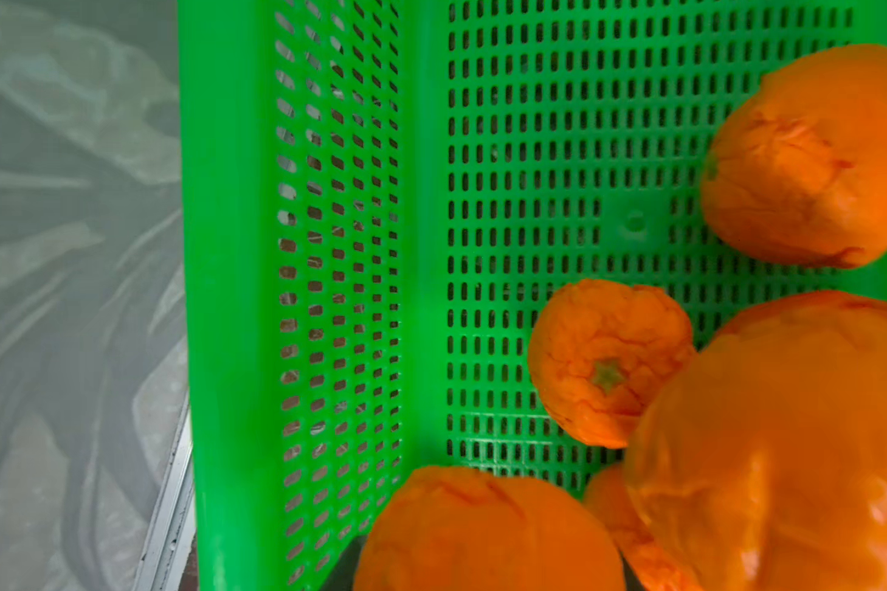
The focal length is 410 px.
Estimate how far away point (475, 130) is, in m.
0.186
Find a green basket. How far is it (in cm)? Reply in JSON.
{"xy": [449, 131], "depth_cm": 18.9}
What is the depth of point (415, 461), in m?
0.195
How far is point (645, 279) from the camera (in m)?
0.179
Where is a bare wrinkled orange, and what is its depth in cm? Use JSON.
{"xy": [835, 158], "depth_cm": 11.8}
